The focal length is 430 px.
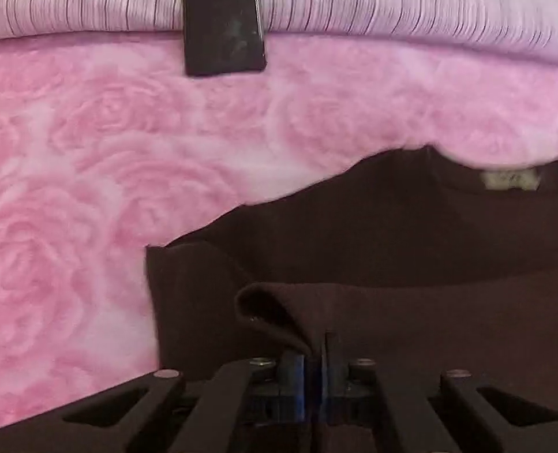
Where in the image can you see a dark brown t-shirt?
[468, 296]

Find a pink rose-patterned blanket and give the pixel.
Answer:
(6, 227)

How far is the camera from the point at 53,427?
6.7 cm

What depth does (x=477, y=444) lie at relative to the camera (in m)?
0.07

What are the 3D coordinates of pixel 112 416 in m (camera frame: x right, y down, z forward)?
(-0.036, 0.040, 0.081)

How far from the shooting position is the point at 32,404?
19.5 cm

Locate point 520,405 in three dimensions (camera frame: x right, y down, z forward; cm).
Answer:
(5.0, 3.7, 7.4)

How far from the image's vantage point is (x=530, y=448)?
5.7 centimetres

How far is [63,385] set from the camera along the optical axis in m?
0.20

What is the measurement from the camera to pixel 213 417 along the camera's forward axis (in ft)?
0.25

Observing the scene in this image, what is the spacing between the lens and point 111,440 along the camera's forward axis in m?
0.07

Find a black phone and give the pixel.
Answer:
[223, 11]

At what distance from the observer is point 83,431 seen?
0.07 m
